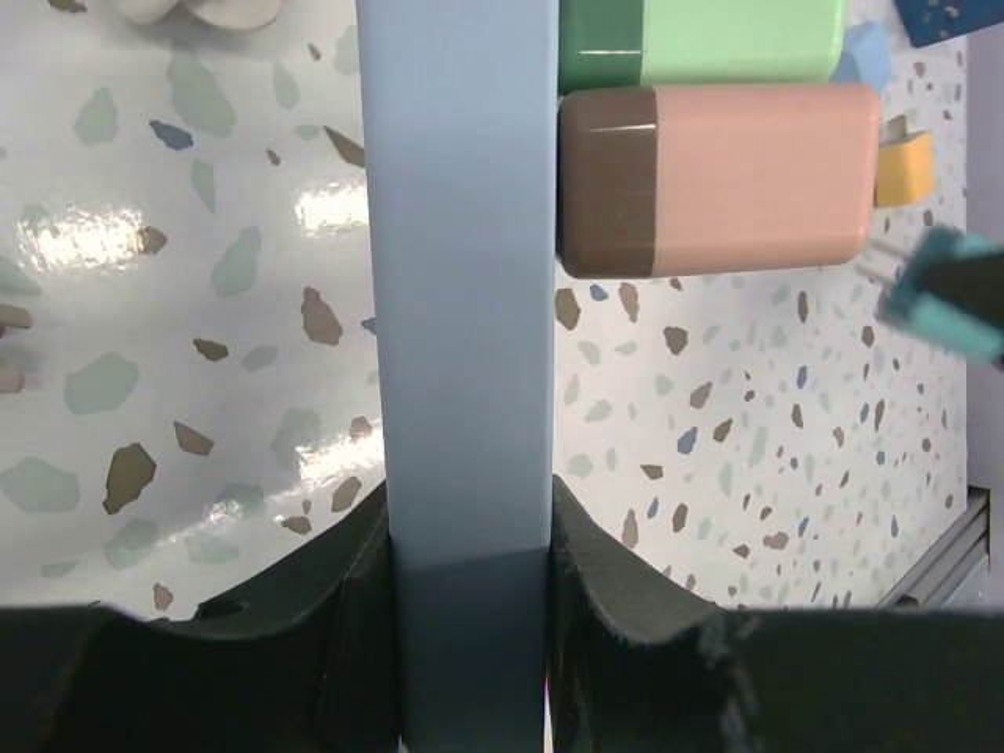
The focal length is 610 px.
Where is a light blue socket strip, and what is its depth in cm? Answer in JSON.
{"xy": [458, 71], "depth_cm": 7.9}
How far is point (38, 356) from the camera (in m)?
0.16
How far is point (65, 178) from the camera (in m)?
0.16
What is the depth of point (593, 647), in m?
0.07
